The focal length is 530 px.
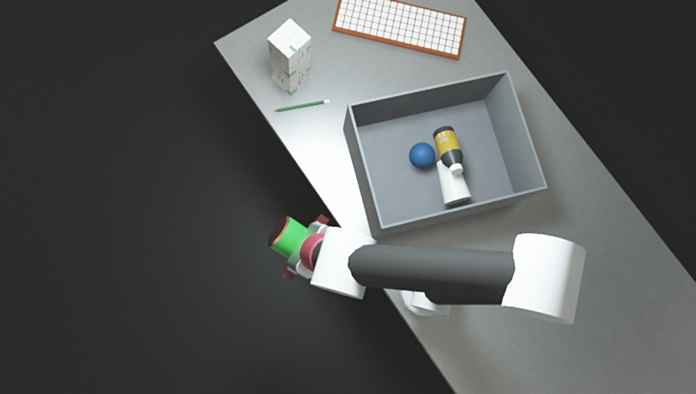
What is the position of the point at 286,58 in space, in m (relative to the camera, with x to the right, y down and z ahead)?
(-0.138, -0.312, 1.190)

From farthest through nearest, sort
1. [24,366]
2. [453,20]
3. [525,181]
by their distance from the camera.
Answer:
[24,366] → [453,20] → [525,181]

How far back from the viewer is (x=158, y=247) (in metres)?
1.939

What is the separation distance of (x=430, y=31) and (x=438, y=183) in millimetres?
425

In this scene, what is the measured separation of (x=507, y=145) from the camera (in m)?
1.354

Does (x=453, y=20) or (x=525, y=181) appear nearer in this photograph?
(x=525, y=181)

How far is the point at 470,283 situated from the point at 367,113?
2.216ft

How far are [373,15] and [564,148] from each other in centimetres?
63.1

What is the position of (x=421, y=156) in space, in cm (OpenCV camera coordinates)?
(18.3, -10.1, 131.6)

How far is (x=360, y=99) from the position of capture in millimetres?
1406

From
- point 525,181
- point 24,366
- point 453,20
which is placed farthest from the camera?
point 24,366

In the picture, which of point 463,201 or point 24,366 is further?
point 24,366

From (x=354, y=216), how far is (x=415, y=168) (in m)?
0.206

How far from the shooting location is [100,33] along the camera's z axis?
209.7 centimetres

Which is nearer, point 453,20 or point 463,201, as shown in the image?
point 463,201

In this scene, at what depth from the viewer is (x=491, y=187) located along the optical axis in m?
1.380

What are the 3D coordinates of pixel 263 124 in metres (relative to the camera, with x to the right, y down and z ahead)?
(-0.330, -0.285, 2.071)

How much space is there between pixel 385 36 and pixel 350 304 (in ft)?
3.231

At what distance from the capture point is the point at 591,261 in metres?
1.363

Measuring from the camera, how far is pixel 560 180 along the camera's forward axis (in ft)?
4.603

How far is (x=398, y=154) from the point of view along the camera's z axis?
1379 mm

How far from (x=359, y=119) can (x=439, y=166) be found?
0.233 m

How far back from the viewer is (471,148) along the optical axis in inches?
55.09
